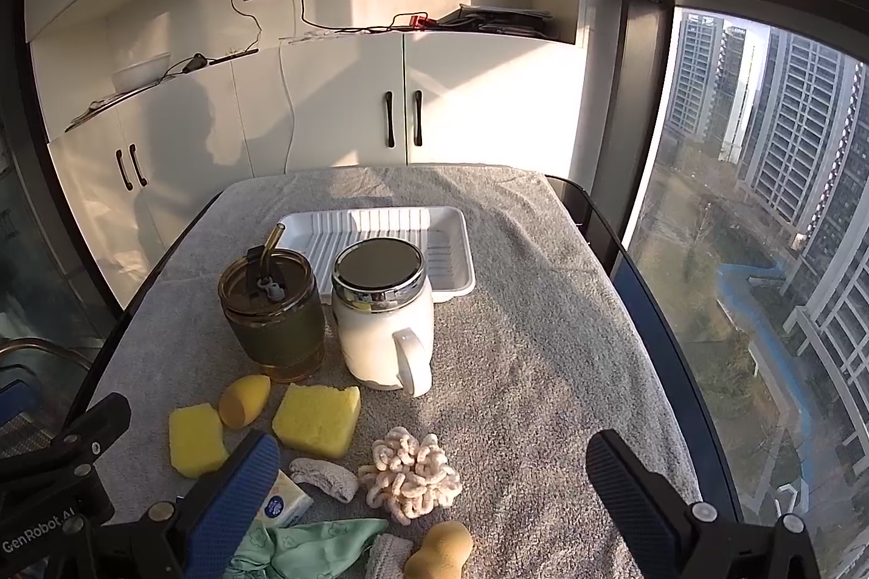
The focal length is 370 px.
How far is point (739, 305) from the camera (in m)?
0.584
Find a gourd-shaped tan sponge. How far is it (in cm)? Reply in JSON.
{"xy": [435, 567], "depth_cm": 20.6}
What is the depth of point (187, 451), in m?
0.264
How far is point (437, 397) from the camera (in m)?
0.336
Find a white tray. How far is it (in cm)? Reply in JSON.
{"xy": [438, 229], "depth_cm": 53.4}
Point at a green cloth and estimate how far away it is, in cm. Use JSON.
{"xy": [272, 561], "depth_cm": 20.1}
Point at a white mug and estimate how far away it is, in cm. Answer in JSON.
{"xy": [380, 287], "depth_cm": 26.9}
